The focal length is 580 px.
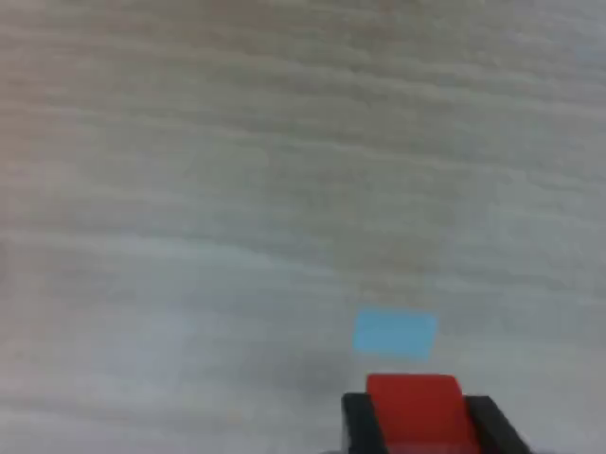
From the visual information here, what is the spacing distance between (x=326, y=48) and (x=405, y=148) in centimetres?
3.6

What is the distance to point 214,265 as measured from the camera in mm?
188

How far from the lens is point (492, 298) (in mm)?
192

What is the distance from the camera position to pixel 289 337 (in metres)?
0.202

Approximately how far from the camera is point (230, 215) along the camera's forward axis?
0.589 feet

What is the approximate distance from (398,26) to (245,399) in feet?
0.461

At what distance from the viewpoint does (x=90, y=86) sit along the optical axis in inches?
6.33

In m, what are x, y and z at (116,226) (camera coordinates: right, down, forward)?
(-0.058, -0.001, 0.182)

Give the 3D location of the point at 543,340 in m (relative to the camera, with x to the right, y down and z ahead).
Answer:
(0.082, 0.038, 0.200)

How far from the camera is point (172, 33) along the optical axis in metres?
0.153

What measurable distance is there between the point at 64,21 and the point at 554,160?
0.459 ft

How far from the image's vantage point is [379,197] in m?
0.175

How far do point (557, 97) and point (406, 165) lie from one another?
1.73 inches

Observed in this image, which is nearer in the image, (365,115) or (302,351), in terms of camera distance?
(365,115)

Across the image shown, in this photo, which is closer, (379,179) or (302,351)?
(379,179)

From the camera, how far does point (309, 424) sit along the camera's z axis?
0.725 ft

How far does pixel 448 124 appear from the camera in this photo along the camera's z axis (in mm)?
164

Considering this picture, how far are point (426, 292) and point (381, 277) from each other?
1.6 centimetres

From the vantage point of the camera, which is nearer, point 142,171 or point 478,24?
point 478,24

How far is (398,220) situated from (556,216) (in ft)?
0.155

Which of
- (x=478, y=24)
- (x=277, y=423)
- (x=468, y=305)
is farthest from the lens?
(x=277, y=423)

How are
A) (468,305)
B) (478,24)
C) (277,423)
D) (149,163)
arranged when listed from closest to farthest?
(478,24) → (149,163) → (468,305) → (277,423)

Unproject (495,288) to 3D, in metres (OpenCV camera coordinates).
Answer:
(0.063, 0.019, 0.190)
